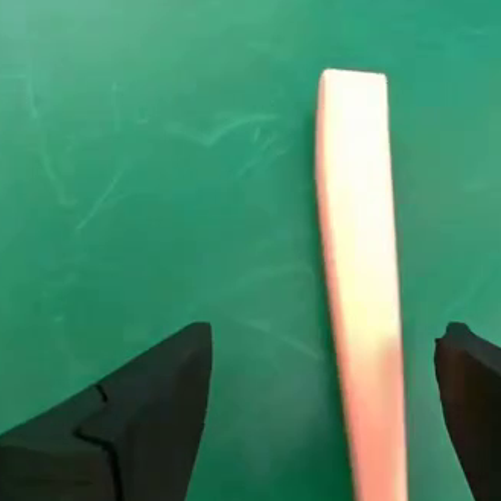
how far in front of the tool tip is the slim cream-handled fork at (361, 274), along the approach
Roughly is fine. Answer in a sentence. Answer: Counting only the direction the gripper points, the slim cream-handled fork at (361, 274) is ahead of the jaw tips by 15 mm.
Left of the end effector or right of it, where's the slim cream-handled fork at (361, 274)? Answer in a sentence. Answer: Relative to my fingers, the slim cream-handled fork at (361, 274) is on my right.
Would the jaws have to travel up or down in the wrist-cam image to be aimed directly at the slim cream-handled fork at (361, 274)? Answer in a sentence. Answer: Judging by the wrist camera, the tool tip reaches alignment with the slim cream-handled fork at (361, 274) by moving up.
